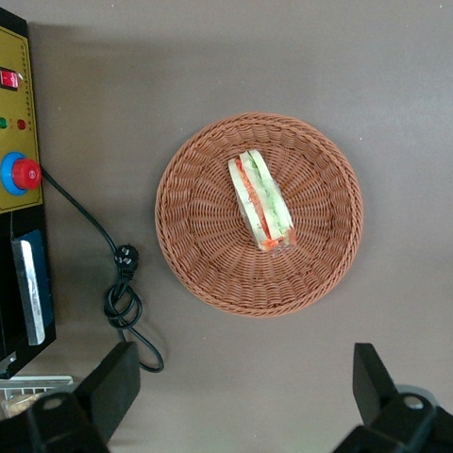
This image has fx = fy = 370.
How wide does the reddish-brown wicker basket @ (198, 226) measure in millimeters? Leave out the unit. 292
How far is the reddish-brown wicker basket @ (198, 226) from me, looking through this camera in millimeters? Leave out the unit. 562
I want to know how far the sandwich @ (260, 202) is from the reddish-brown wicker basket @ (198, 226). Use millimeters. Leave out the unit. 140
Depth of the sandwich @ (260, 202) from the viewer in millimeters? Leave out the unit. 468
